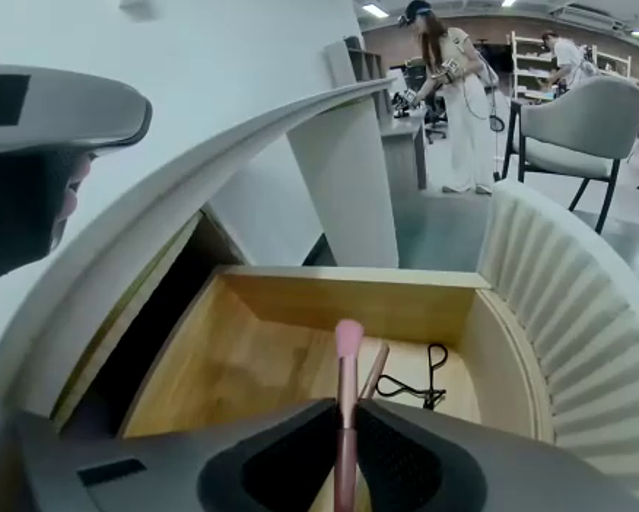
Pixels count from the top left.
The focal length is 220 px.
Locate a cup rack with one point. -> I can't answer that: there isn't a cup rack in the photo.
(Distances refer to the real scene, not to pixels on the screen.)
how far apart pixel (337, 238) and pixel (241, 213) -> about 0.357m
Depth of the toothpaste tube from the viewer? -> I can't spot any toothpaste tube.
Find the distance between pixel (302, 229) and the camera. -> about 1.085m
